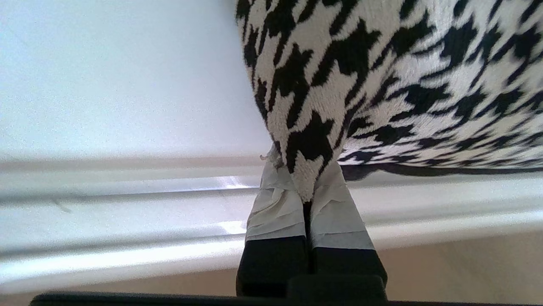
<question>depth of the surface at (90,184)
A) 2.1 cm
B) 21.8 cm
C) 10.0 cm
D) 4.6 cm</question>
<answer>B</answer>
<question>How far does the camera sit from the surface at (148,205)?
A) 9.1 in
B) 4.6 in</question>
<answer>A</answer>
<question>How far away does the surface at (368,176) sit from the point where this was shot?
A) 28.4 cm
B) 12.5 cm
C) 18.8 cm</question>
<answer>A</answer>
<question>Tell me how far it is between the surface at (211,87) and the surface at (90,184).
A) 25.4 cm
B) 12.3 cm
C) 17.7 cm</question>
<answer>B</answer>
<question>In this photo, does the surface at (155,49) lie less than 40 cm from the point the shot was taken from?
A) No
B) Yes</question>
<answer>B</answer>
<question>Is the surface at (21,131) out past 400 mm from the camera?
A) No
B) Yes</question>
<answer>A</answer>
